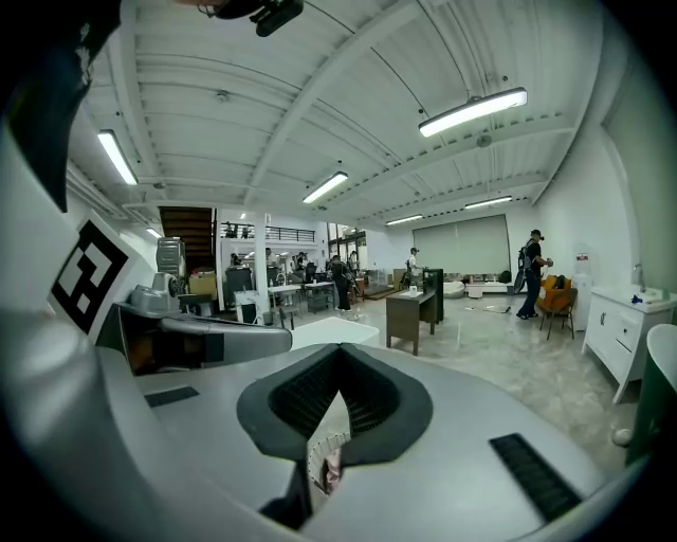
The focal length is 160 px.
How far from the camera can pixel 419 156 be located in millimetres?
2156

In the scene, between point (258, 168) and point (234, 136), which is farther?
point (258, 168)

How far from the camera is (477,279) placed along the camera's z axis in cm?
418.1

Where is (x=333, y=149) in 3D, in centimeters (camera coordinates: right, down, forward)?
(-8.7, -173.4, 210.8)

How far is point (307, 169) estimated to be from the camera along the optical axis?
8.539 ft

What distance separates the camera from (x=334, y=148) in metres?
2.088

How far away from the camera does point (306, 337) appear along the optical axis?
1451 millimetres

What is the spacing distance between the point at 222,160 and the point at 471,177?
4666mm

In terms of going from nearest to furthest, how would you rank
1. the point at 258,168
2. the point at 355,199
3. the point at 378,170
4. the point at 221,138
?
the point at 221,138
the point at 258,168
the point at 378,170
the point at 355,199

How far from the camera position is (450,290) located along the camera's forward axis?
4443 millimetres

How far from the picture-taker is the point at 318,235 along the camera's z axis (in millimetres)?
5567

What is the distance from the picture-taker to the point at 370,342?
1.340 m

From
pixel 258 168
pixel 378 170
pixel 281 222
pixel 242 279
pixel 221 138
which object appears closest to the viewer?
pixel 221 138

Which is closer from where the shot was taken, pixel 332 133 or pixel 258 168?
pixel 332 133

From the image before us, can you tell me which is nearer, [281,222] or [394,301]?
[394,301]

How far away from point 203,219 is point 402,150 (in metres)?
5.057

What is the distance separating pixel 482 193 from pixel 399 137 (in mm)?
2631

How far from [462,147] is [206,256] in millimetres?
6285

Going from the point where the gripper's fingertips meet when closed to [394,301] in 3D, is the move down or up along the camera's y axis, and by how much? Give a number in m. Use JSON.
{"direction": "down", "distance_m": 0.421}

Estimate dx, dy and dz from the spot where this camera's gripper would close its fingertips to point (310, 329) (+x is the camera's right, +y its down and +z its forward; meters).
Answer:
(-0.304, 0.636, 1.530)

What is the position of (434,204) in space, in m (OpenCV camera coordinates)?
(2.496, -1.597, 3.736)

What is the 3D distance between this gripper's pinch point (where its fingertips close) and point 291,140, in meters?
2.556

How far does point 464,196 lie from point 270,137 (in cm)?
414.7

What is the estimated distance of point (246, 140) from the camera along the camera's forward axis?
1.671 meters

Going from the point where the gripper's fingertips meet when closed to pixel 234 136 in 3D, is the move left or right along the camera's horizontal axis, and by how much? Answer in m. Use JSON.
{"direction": "left", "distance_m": 1.368}

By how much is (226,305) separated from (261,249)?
64.78 inches

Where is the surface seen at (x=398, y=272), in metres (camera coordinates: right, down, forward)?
(2.053, 0.251, 5.419)
